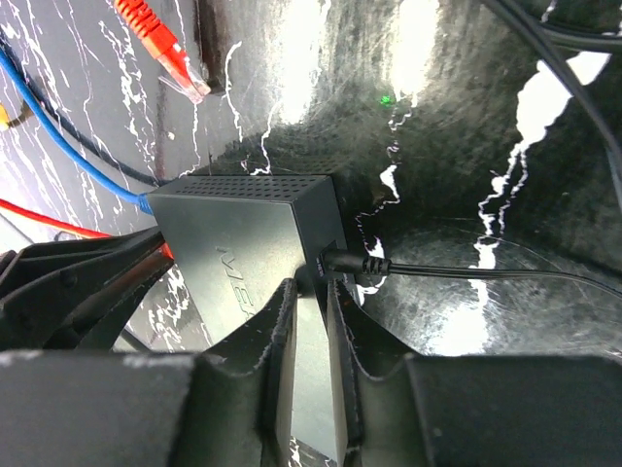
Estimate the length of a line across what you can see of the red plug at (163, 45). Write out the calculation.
Real size: about 1.2 cm
Opposite edges: (152, 55), (175, 37)
Apparent size = sqrt((175 - 152)^2 + (55 - 37)^2) = 29 px
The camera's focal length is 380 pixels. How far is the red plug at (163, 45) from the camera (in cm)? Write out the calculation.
Depth = focal length * real size / apparent size = 380 * 1.2 / 29 = 15.7 cm
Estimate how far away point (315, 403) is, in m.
0.192
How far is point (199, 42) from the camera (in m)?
0.152
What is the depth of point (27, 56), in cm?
25.3
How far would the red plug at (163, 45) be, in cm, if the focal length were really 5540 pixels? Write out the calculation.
Depth = focal length * real size / apparent size = 5540 * 1.2 / 29 = 229.2 cm
